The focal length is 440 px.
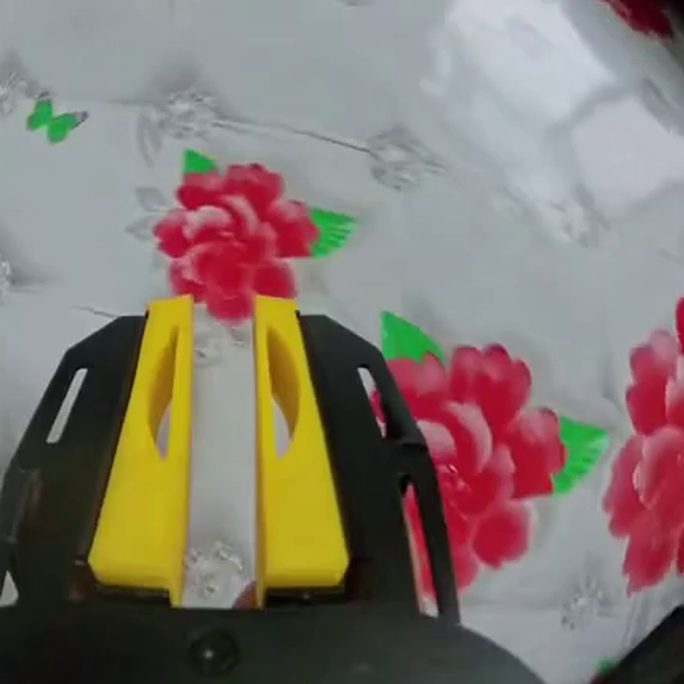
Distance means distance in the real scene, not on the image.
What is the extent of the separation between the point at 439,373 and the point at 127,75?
27.3 centimetres

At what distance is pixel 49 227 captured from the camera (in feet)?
0.713

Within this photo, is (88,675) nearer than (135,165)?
Yes

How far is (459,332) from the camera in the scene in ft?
0.880

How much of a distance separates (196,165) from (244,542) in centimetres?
22.6

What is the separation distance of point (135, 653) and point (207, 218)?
0.765ft

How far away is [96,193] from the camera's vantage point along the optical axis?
0.737ft

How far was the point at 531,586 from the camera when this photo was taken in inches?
11.06

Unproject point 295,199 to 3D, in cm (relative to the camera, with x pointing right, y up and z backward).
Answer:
(-2.5, 8.3, -25.0)

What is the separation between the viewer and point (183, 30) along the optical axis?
0.238 m

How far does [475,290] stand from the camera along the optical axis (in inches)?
10.65

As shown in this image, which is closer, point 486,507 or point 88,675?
point 88,675

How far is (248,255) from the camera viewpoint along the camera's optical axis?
0.801ft

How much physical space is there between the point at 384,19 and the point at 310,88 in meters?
0.084

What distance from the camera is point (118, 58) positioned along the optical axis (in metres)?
0.228

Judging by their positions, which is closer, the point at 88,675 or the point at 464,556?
the point at 88,675

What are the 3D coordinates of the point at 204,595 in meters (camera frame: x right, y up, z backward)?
(-0.071, -0.153, -0.230)

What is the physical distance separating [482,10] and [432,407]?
0.954 ft

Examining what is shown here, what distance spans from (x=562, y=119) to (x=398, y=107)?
0.131 metres

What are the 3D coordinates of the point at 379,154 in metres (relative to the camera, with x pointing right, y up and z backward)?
(0.028, 0.113, -0.261)

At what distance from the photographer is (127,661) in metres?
0.041
